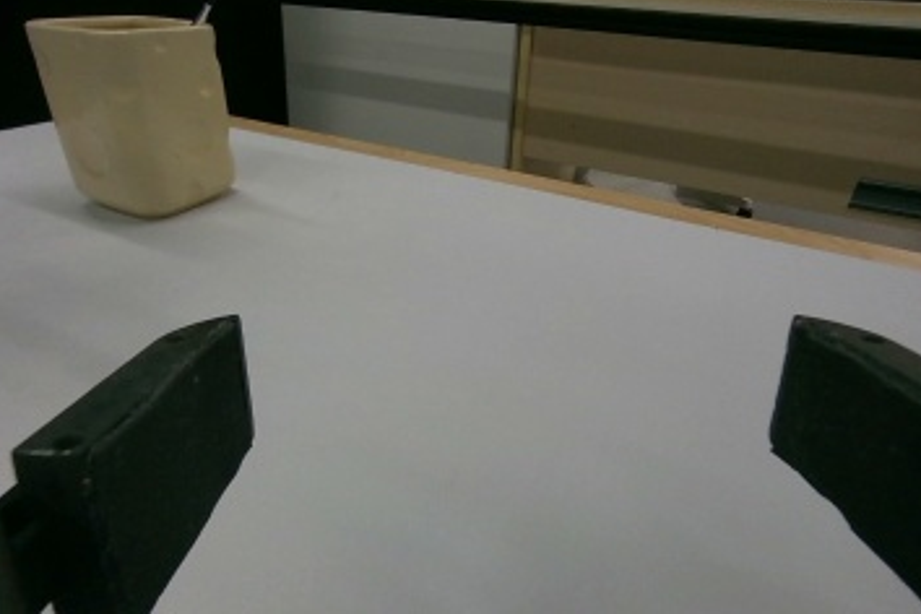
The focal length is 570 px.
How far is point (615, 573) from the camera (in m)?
0.160
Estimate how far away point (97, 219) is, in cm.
35.7
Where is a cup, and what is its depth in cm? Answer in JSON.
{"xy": [128, 66], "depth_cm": 31.1}
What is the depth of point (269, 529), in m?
0.168
